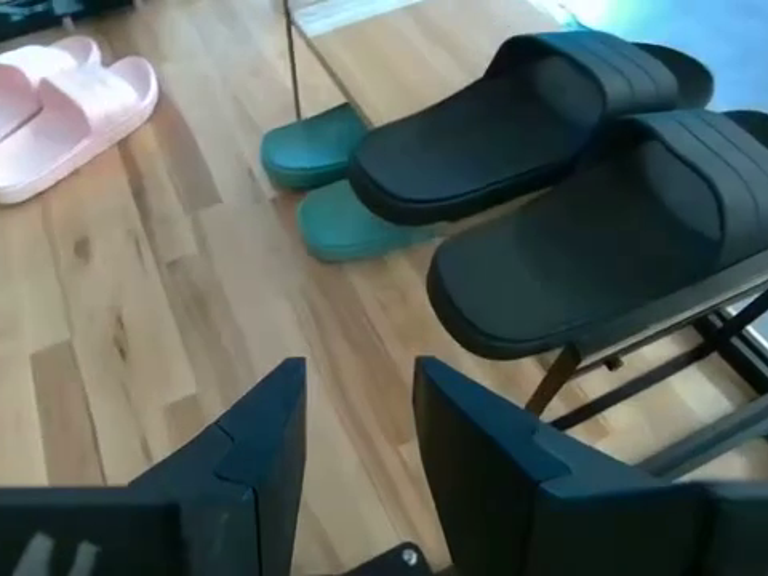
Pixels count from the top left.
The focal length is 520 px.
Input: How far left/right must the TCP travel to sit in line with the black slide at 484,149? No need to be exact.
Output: 96 millimetres to the right
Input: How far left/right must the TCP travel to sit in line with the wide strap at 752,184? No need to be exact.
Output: 213 millimetres to the right
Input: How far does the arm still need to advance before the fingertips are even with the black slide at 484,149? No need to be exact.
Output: 244 millimetres
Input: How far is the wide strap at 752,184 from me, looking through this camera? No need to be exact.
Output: 261 millimetres
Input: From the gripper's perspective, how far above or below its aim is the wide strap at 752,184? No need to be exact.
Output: 14 millimetres up
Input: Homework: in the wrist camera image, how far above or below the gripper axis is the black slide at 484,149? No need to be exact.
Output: 24 millimetres up
